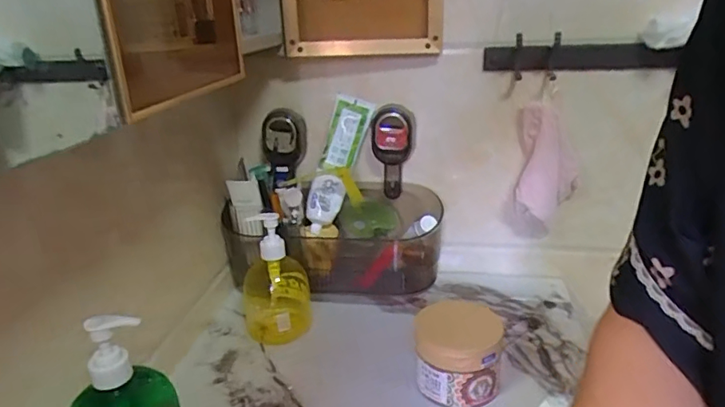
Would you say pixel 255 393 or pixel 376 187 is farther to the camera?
pixel 376 187

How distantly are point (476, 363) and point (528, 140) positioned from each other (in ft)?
1.04

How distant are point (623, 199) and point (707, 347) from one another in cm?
48.2

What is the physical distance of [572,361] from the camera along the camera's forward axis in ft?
2.04

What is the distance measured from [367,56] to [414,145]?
142 millimetres

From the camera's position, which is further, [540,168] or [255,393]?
[540,168]

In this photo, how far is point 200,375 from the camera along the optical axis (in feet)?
2.07

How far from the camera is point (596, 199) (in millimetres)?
738

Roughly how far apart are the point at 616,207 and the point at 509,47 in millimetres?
279

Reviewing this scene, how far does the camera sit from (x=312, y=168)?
0.81 m

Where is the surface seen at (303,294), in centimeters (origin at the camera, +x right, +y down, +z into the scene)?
(-8.3, 12.7, 73.8)

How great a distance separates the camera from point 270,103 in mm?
791

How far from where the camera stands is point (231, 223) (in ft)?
2.44

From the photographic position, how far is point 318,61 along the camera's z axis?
2.305 ft

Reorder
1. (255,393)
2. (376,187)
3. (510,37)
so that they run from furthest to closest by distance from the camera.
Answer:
(376,187) > (510,37) > (255,393)

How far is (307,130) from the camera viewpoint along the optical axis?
0.77m

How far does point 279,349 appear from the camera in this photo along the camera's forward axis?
666mm

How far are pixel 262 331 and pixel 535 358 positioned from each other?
0.35 meters

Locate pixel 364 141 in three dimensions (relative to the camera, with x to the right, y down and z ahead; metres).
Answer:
(0.003, -0.088, 0.751)

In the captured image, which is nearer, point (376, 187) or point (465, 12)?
point (465, 12)

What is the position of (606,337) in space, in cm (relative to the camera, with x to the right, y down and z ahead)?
(16.1, 8.8, 34.7)

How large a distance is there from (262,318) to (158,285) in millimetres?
138

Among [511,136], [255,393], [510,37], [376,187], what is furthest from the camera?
[376,187]
